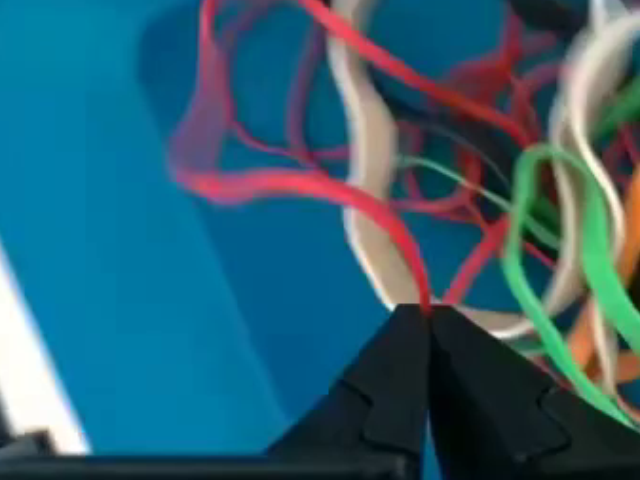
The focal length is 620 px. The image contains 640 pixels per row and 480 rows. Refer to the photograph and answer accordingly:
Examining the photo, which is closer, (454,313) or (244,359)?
(454,313)

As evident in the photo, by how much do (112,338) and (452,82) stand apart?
0.11 meters

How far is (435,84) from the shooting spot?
161mm

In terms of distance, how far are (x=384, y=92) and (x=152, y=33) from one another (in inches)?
3.24

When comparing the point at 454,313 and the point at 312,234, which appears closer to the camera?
the point at 454,313

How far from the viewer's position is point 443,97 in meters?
0.16

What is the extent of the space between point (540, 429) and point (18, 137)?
150 mm

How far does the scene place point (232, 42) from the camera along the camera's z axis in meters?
0.19

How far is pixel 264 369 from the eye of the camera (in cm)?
20.6

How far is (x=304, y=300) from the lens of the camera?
0.20 meters

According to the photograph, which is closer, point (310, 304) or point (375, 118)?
point (375, 118)

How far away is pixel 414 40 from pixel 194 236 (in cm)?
9.3

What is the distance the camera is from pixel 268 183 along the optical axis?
0.630ft

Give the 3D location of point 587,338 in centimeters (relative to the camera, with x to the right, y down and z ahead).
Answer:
(6.0, 2.2, 13.4)

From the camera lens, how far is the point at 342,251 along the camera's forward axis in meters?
0.19

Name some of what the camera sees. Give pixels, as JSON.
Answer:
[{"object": "red band", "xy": [416, 258]}]

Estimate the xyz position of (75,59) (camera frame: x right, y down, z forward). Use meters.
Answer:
(-0.073, -0.054, 0.186)

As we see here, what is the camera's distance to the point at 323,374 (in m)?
0.20
